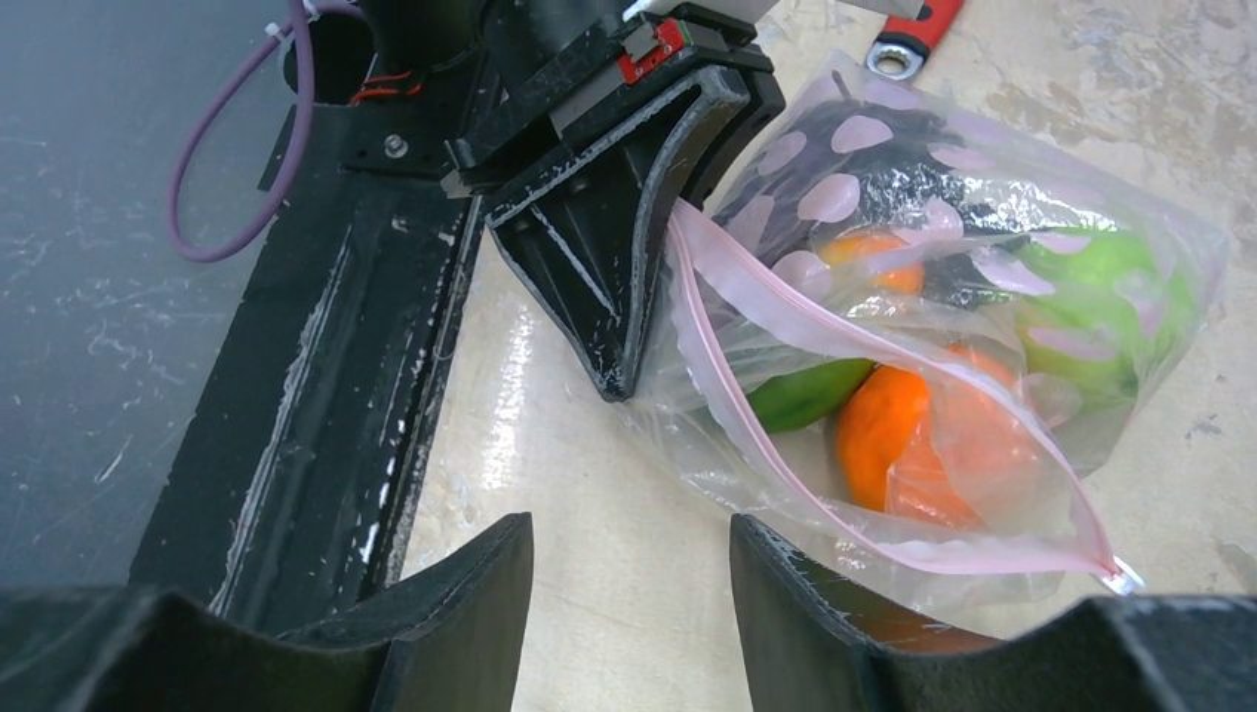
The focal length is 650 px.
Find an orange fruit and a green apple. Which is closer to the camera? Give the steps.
Orange fruit: pixel (888, 459), depth ~ 25.6 cm
Green apple: pixel (1102, 330), depth ~ 20.5 cm
Depths: 20.5 < 25.6
Answer: green apple
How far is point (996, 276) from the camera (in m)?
0.209
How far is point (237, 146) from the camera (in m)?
0.395
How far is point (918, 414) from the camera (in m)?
0.249
